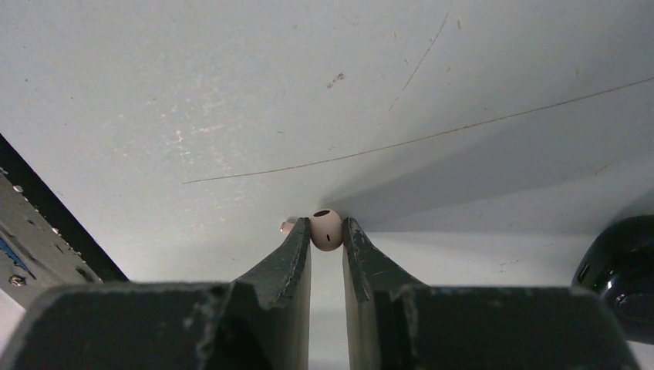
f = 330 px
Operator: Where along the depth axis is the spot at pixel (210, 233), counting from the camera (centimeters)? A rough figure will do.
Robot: Approximately 18 centimeters.
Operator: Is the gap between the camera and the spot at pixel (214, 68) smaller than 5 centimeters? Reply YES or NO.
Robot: NO
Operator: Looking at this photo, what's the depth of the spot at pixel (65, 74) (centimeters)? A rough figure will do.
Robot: That's 14 centimeters.
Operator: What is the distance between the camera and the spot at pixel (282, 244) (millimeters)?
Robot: I'd say 107 millimeters.
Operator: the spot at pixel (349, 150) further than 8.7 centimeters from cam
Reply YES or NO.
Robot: YES
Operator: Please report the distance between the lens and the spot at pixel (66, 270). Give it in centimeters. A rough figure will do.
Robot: Estimated at 23 centimeters.
